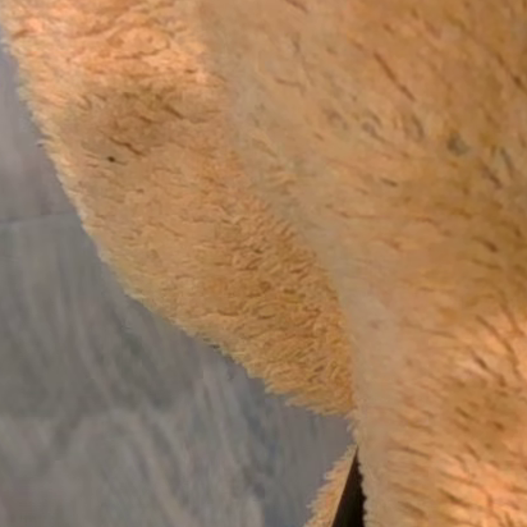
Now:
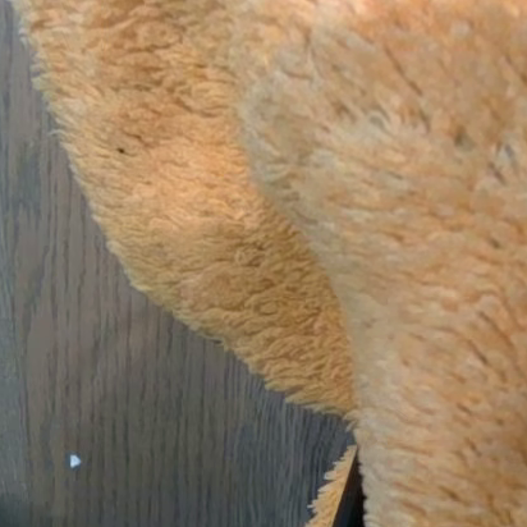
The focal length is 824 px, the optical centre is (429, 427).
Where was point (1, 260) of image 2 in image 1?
out of view
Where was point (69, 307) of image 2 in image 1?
out of view
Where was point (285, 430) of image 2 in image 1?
out of view
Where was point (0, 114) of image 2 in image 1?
out of view
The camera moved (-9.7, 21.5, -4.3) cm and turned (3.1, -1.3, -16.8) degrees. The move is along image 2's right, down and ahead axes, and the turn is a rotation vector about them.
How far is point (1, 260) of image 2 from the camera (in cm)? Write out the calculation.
In image 1: out of view, so can't triangulate
Depth by eye ≈ 44.9 cm
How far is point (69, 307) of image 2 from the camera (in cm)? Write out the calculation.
In image 1: out of view, so can't triangulate
Depth by eye ≈ 45.7 cm
